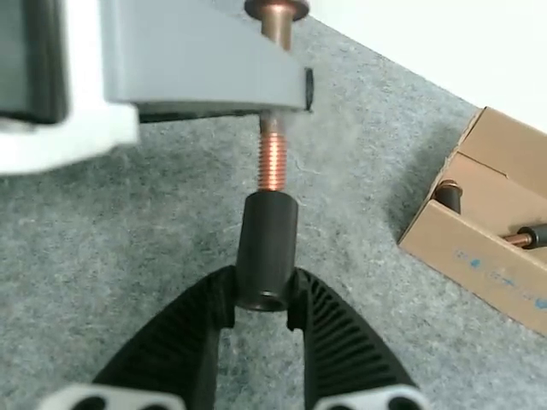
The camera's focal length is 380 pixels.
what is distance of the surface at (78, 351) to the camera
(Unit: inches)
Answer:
7.7 inches.
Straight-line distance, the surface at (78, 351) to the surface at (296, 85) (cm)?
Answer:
It's about 17.6 centimetres.
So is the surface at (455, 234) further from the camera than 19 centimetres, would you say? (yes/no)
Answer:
Yes.
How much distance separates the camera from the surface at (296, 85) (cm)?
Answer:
Its depth is about 10.8 centimetres.
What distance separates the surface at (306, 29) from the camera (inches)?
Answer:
It's 19.0 inches away.
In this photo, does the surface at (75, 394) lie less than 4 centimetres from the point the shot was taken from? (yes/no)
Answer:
No.
